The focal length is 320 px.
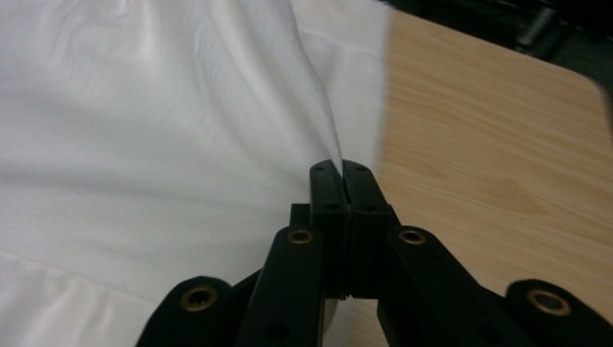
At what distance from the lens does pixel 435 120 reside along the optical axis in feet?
0.785

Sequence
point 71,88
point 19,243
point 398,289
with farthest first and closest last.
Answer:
1. point 71,88
2. point 19,243
3. point 398,289

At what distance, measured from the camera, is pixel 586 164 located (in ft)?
0.769

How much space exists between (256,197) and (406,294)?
0.418ft

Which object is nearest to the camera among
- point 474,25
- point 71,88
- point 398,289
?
point 398,289

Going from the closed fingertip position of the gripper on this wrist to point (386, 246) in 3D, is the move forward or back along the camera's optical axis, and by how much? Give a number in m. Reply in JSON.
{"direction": "back", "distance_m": 0.039}

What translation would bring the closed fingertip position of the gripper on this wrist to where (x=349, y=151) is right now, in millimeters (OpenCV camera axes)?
(20, -21, 99)

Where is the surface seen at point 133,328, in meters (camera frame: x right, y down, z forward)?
(-0.069, 0.063, 0.125)

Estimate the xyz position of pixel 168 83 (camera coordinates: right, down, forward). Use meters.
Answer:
(-0.095, -0.063, 0.217)

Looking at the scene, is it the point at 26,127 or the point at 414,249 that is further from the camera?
the point at 26,127

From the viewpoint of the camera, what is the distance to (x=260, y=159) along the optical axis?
7.51 inches

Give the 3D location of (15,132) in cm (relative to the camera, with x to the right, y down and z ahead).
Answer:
(-17.3, -2.4, 18.6)

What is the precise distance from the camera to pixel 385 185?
0.199 metres

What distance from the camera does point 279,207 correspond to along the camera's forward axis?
0.579 ft

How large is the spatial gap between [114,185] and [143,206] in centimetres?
2.2

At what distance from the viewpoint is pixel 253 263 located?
6.22 inches

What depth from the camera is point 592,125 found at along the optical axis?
26.3 centimetres

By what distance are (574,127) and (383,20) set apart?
192mm

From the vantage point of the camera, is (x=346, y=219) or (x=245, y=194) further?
(x=245, y=194)

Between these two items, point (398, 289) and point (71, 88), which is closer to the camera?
point (398, 289)

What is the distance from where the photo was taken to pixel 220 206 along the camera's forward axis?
0.579 ft

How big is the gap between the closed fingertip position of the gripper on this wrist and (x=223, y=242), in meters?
0.080

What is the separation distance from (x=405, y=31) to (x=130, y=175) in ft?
0.900

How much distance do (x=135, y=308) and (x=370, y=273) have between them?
10.5 centimetres

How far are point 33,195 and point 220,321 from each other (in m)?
0.175

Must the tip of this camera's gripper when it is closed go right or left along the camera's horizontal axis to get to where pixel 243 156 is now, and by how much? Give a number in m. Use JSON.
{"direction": "left", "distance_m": 0.047}

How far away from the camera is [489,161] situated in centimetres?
22.2
